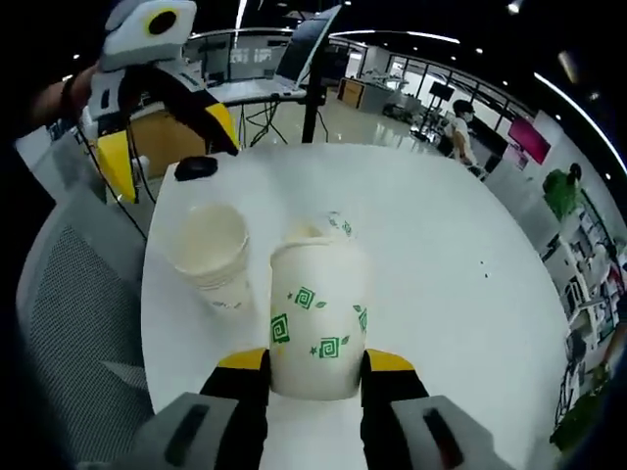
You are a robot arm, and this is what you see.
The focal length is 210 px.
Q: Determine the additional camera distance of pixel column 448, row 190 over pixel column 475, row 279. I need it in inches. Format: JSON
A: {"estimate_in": 8.0}
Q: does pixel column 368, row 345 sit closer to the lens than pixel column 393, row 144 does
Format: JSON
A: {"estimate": true}
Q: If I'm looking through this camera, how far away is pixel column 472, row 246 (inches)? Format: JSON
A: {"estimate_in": 14.9}
